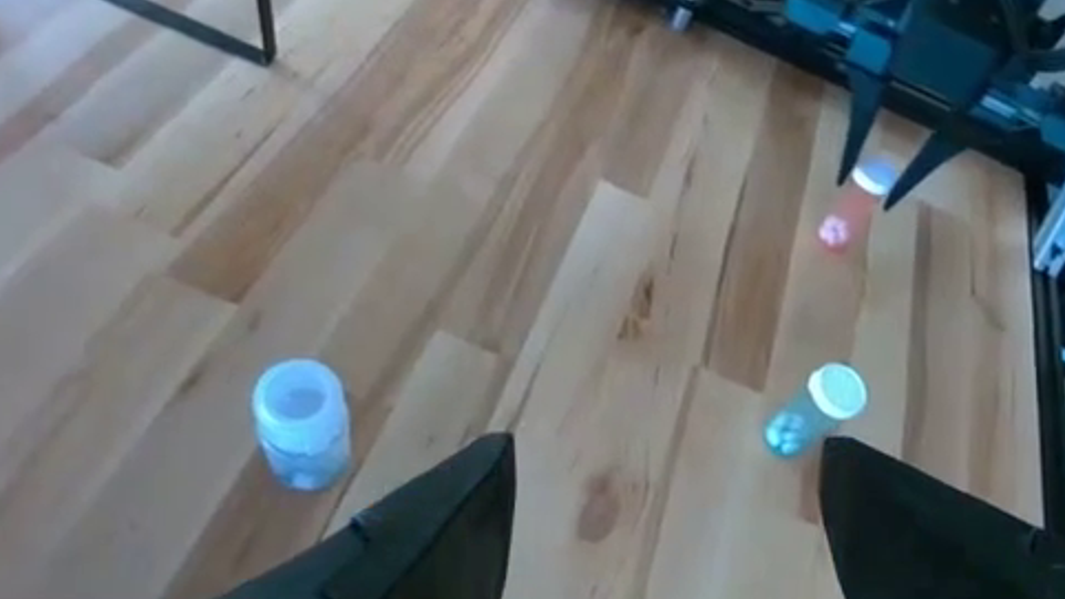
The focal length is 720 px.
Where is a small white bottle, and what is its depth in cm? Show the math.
Location: (299, 403)
Endpoints: (256, 434), (347, 416)
Apparent span = √((347 - 256)² + (434 - 416)²) = 93 px
Actual span ≈ 3.3 cm
Distance from the camera = focal length · actual span / apparent span = 720 · 3.3 / 93 = 25.5 cm
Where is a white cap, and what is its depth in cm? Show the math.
Location: (836, 383)
Endpoints: (826, 365), (851, 416)
Apparent span = √((851 - 826)² + (416 - 365)²) = 57 px
Actual span ≈ 2.7 cm
Distance from the camera = focal length · actual span / apparent span = 720 · 2.7 / 57 = 34.1 cm
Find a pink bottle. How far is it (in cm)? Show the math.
Location: (873, 175)
Endpoints: (831, 249), (883, 159)
Apparent span = √((883 - 831)² + (249 - 159)²) = 104 px
Actual span ≈ 6.6 cm
Distance from the camera = focal length · actual span / apparent span = 720 · 6.6 / 104 = 45.7 cm
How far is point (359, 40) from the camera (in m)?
0.448
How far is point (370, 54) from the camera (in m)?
0.446
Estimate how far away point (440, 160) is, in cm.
42.0
